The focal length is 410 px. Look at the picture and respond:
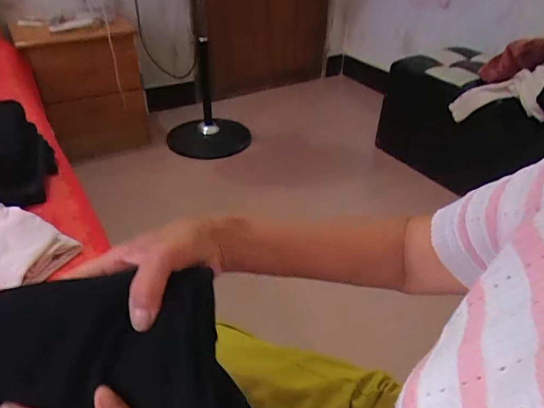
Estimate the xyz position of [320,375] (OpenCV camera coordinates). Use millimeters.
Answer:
(59, 214, 499)

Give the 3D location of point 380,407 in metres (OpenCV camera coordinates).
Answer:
(0.128, 0.241, 0.472)

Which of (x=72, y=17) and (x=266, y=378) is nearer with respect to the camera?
(x=266, y=378)

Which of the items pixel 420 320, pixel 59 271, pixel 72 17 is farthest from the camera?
pixel 72 17

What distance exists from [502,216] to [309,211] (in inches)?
63.82

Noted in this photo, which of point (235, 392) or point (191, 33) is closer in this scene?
point (235, 392)

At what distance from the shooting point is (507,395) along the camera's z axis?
0.678ft

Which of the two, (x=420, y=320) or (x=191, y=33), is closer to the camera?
(x=420, y=320)

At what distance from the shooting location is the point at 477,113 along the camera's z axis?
149.6 centimetres

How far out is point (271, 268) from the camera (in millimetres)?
392

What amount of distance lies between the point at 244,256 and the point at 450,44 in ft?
6.384

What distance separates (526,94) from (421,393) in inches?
53.07

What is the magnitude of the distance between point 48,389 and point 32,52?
1.723 meters

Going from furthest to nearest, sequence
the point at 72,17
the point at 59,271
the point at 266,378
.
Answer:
the point at 72,17
the point at 59,271
the point at 266,378

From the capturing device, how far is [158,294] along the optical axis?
31.0cm

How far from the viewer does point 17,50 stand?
5.395 ft

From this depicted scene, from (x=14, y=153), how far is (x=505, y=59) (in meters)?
1.479

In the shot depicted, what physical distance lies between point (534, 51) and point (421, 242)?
4.235ft

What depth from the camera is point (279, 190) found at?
1.805 m

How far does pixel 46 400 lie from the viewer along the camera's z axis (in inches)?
11.81

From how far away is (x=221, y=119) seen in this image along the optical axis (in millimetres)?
2073

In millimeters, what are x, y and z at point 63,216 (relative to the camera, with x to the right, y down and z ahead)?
(-379, 25, 738)

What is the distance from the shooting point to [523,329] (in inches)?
9.07
